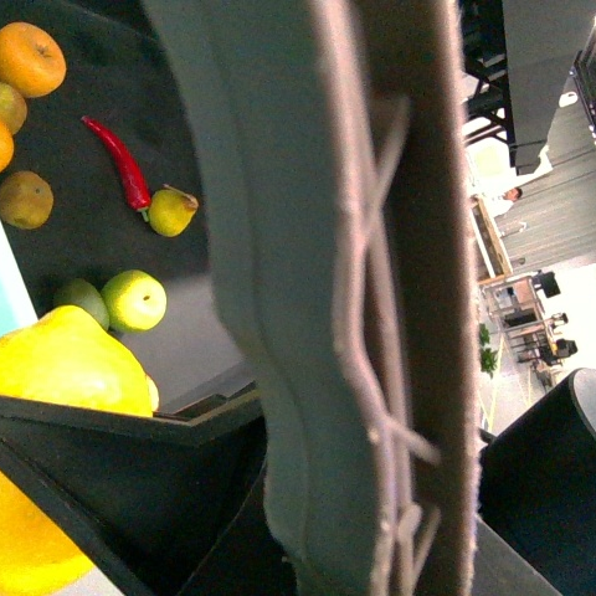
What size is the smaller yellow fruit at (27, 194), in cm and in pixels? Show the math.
True span ≈ 6.1 cm
Endpoints: (12, 225), (37, 175)
Apparent span = √((37 - 12)² + (225 - 175)²) = 56 px
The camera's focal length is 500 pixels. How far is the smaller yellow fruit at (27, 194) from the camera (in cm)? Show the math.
Depth = focal length · true span / apparent span = 500 · 6.1 / 56 = 54.5 cm
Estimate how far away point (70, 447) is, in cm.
11.2
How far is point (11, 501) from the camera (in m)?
0.131
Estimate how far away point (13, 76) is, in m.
0.554
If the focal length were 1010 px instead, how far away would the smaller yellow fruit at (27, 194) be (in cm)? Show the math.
Depth = focal length · true span / apparent span = 1010 · 6.1 / 56 = 110.0 cm
